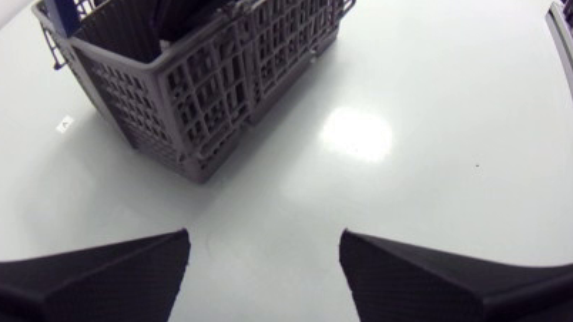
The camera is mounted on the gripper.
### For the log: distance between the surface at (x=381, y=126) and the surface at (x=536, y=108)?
19.9 cm

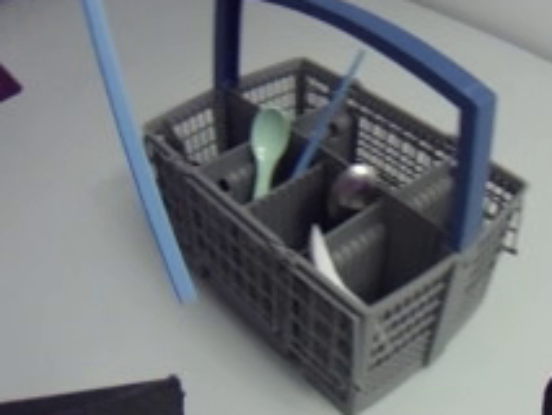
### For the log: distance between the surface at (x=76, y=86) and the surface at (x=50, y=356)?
38.9 cm

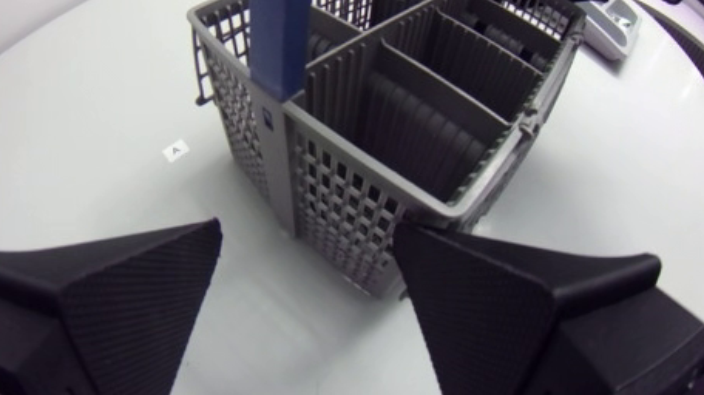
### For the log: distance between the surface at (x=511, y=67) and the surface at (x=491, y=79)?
1.4 cm

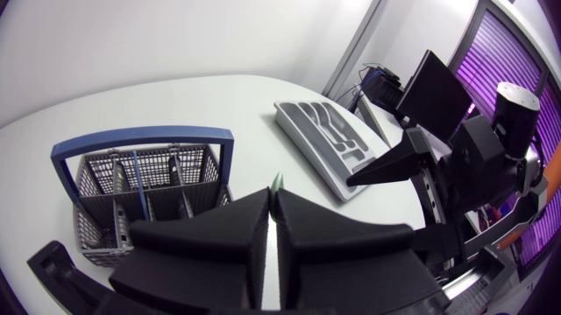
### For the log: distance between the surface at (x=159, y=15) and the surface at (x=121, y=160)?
45.9 cm

